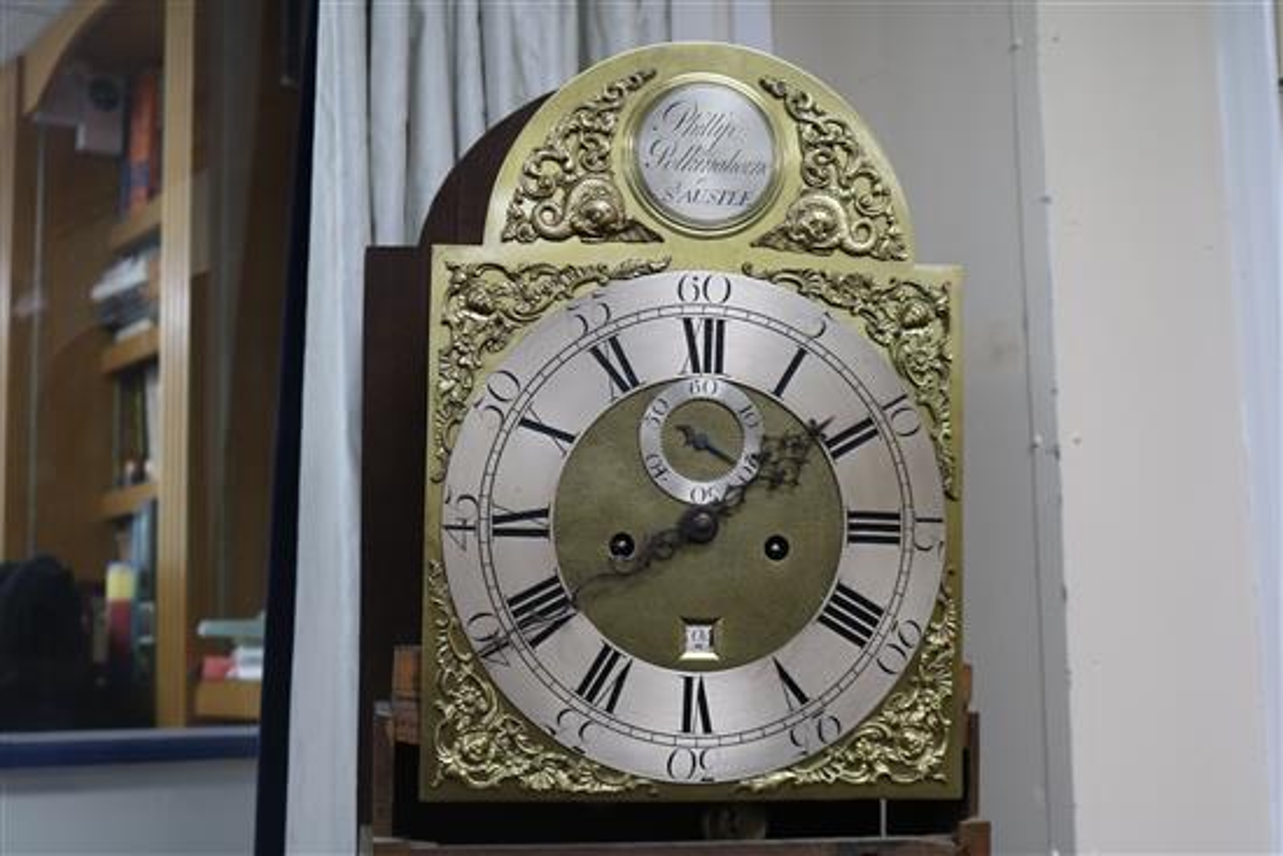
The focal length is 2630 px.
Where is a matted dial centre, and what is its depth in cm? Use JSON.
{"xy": [700, 560], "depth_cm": 150.3}
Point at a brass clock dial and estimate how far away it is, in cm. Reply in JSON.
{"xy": [691, 528], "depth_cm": 149.5}
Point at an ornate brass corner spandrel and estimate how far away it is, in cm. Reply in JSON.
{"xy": [498, 323], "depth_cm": 150.9}
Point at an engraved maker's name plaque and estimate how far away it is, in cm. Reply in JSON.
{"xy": [705, 155], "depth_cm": 155.3}
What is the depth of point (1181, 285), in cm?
177.1
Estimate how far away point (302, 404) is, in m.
1.772
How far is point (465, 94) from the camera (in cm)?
185.1
